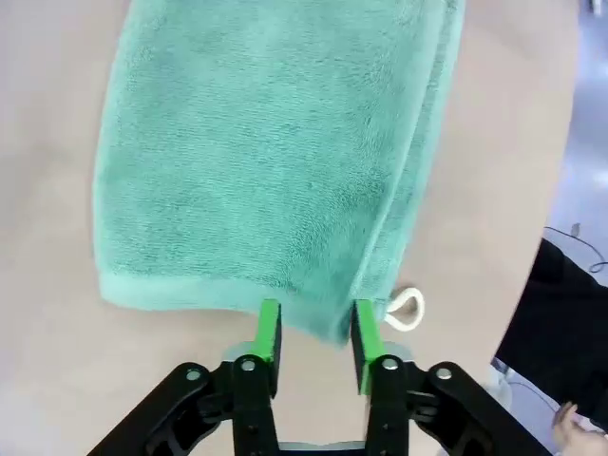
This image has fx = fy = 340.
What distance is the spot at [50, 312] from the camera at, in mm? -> 188 millimetres
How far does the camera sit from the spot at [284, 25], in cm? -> 15.5 centimetres
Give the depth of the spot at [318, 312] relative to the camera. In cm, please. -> 20.3 centimetres
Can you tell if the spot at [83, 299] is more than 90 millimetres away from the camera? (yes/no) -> yes
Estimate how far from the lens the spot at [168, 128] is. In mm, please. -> 163 millimetres
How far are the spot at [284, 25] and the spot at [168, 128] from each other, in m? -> 0.081 metres
